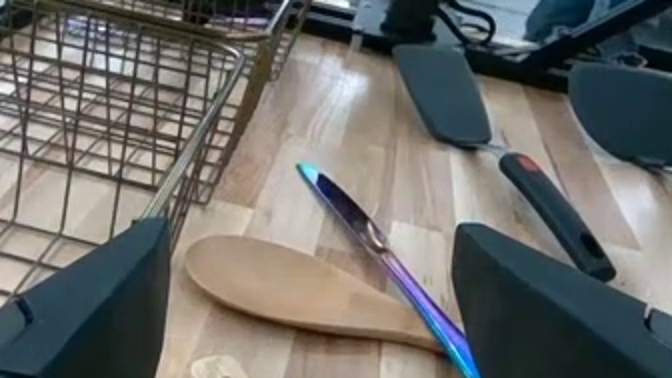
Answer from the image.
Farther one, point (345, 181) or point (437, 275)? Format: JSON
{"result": "point (345, 181)"}
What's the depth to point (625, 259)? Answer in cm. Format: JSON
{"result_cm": 47.5}
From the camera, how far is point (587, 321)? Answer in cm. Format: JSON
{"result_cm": 7.7}
